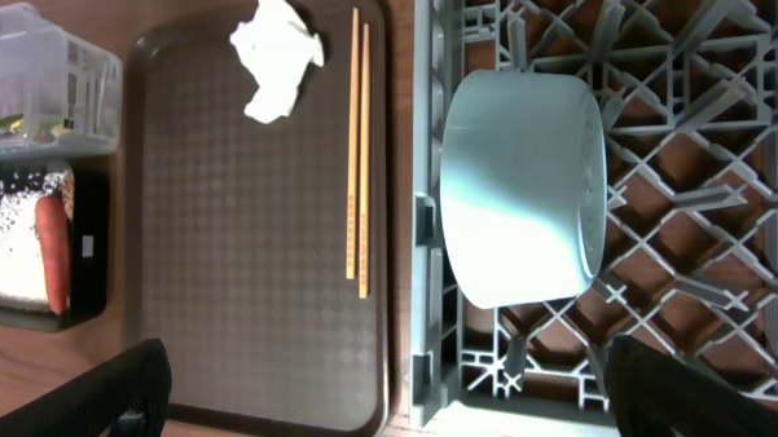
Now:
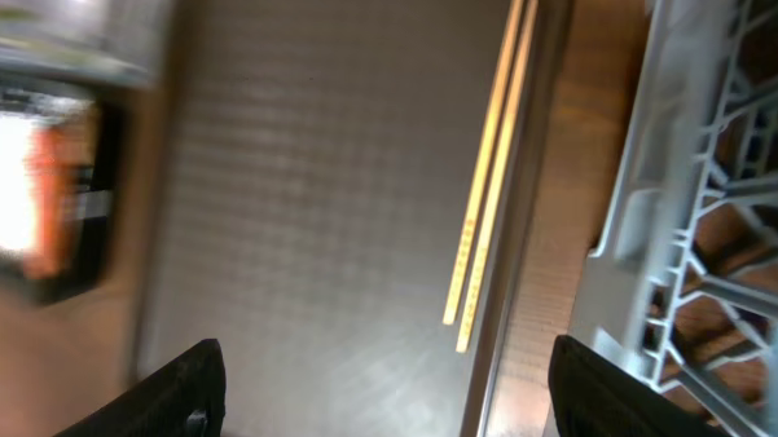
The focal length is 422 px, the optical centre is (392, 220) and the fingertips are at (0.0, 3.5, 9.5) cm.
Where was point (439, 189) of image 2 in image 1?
[328, 179]
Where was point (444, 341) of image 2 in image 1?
[350, 293]
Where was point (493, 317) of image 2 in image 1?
[381, 266]
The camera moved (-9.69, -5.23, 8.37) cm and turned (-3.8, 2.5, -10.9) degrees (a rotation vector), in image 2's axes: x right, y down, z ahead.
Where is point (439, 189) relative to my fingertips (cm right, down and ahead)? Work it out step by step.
Same point in image 1: (328, 179)
Lens distortion: small
Without the rotation = (328, 179) rotated by (3.8, -2.5, 10.9) degrees = (320, 137)
Disparity in x = 320 - 439 = -119 px
Pixels from centre = 320 - 392 = -72 px
Depth = (focal length · move right - pixels from centre · move ahead) / disparity = (422 · (-9.69) - (-72) · 8.37) / (-119) = (-4089.18 - (-602.64)) / (-119) = -3486.54 / (-119) = 29.3 cm
Right of the camera = (x - centre x) · depth / focal length = (439 - 392) · 29.3 / 422 = 3.3 cm
Down from the camera = (y - centre y) · depth / focal length = (189 - 220) · 29.3 / 422 = -2.2 cm
Offset = (right, down, depth) - fingertips = (3.3, -2.2, 29.3) - (0.0, 3.5, 9.5) = (3.3, -5.7, 19.8) cm
Between the fingers? no
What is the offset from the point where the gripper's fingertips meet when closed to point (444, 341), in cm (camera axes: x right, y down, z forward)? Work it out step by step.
Same point in image 1: (350, 293)
Lens distortion: small
Without the rotation = (350, 293) rotated by (3.8, -2.5, 10.9) degrees = (321, 254)
Disparity in x = 321 - 444 = -123 px
Pixels from centre = 321 - 392 = -71 px
Depth = (focal length · move right - pixels from centre · move ahead) / disparity = (422 · (-9.69) - (-71) · 8.37) / (-123) = (-4089.18 - (-594.27)) / (-123) = -3494.91 / (-123) = 28.4 cm
Right of the camera ≈ 3.6 cm
Down from the camera ≈ 8.3 cm
Offset = (right, down, depth) - fingertips = (3.6, 8.3, 28.4) - (0.0, 3.5, 9.5) = (3.6, 4.8, 18.9) cm
Between the fingers? no
